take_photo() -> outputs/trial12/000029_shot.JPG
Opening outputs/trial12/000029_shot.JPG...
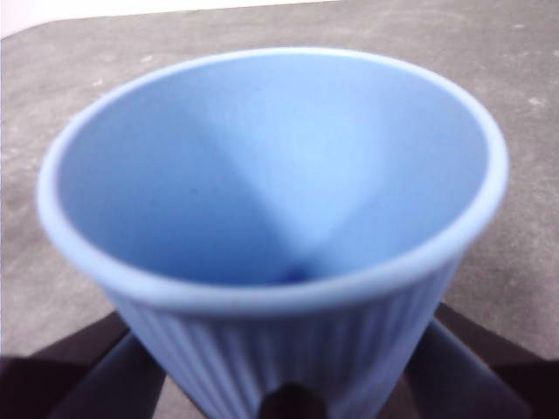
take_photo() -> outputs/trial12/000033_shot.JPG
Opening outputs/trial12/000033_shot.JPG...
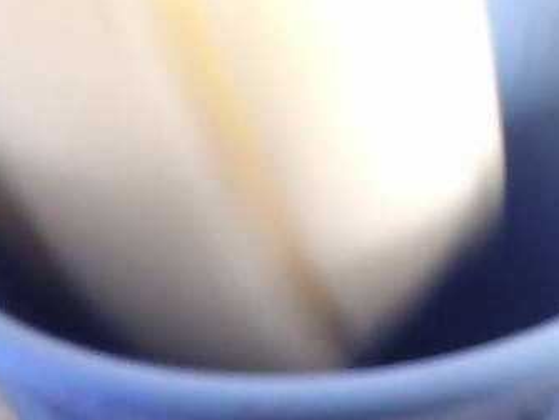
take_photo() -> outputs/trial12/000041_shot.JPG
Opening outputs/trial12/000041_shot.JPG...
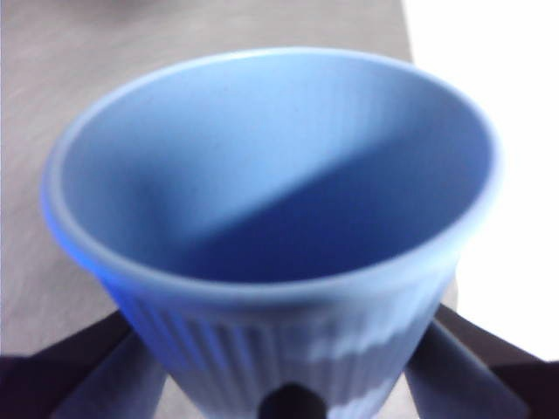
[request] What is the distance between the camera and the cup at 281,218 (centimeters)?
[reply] 12.7 cm from the camera.
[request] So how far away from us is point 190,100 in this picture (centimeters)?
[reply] Approximately 10.1 cm.
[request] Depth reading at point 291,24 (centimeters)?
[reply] About 39.2 cm from the camera.
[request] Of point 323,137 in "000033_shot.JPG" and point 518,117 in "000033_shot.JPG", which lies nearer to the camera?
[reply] Point 323,137 in "000033_shot.JPG", I think.
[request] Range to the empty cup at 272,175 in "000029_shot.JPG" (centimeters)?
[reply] It's roughly 12.2 cm from the lens.
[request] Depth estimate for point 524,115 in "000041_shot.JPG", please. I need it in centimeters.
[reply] It's about 55.9 cm away.
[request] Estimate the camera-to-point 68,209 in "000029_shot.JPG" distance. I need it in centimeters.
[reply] Close to 7.3 cm.
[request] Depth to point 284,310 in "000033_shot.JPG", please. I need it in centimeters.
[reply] Its depth is about 9.0 cm.
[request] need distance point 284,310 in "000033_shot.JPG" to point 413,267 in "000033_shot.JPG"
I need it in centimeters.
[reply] That's roughly 1.8 cm.
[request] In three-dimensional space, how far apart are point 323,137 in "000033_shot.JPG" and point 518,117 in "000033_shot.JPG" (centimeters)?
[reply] Roughly 4.0 cm.
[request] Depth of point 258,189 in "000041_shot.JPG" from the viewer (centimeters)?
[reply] I'd say 12.1 cm.
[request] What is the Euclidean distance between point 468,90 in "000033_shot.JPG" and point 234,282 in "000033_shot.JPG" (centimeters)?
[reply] About 3.7 cm.
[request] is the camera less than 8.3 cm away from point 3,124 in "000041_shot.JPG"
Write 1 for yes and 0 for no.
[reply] 0
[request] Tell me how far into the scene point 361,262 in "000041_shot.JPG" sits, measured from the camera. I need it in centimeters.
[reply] It's roughly 12.2 cm from the lens.
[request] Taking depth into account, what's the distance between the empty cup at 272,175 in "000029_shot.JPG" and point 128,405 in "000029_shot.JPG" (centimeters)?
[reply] Estimated: 7.3 cm.
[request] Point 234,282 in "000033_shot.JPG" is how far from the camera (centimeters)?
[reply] Somewhere near 8.7 cm.
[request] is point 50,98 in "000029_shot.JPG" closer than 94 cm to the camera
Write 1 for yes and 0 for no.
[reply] 1
